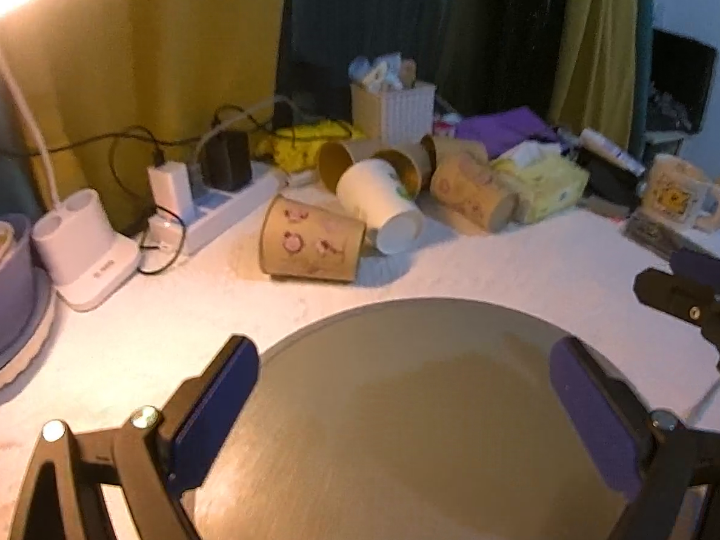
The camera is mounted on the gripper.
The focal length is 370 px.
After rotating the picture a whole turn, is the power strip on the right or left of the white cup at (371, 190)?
left
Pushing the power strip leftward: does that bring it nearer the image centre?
no
